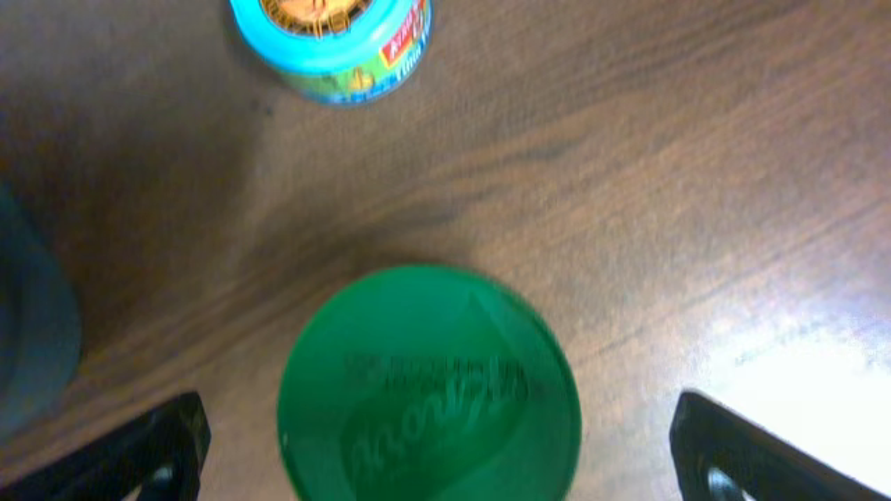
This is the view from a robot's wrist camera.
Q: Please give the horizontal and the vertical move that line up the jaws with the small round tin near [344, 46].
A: 3.6 cm left and 7.0 cm up
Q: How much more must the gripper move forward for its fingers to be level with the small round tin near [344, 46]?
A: around 10.6 cm
